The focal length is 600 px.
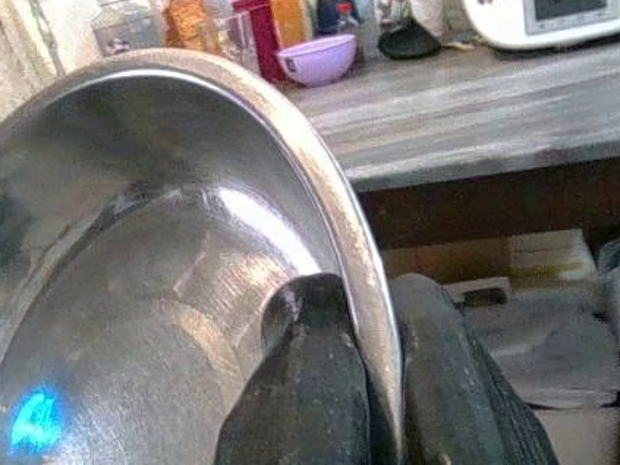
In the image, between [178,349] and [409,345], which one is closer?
[409,345]

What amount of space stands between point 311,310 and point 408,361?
0.60 inches

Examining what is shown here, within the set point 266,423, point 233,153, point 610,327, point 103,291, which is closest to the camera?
point 266,423

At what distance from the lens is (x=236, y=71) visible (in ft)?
0.35

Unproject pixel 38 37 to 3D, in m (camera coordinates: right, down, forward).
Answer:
(-0.543, -0.390, 1.224)

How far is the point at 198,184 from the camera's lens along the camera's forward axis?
14.1 centimetres

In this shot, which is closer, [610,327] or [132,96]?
[132,96]

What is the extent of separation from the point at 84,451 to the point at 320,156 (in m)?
0.11

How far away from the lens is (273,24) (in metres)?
1.07

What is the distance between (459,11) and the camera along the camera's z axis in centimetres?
102.4

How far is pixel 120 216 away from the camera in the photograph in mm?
159

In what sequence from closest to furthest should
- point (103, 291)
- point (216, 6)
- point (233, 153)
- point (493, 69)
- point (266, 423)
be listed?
1. point (266, 423)
2. point (233, 153)
3. point (103, 291)
4. point (493, 69)
5. point (216, 6)

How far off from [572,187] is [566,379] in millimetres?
444

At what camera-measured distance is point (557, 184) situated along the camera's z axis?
530 millimetres

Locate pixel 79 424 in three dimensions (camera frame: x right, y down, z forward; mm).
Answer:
(-59, 49, 151)

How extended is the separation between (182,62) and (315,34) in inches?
40.72

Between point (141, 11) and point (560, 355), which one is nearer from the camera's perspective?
point (560, 355)

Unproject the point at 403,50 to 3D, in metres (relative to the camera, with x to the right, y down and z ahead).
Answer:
(0.157, -0.301, 1.011)

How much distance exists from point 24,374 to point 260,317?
3.23 inches

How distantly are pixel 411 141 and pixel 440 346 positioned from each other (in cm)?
55.0

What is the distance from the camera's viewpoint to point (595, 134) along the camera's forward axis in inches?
20.20

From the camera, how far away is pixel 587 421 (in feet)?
2.84

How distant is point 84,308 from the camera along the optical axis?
6.40 inches
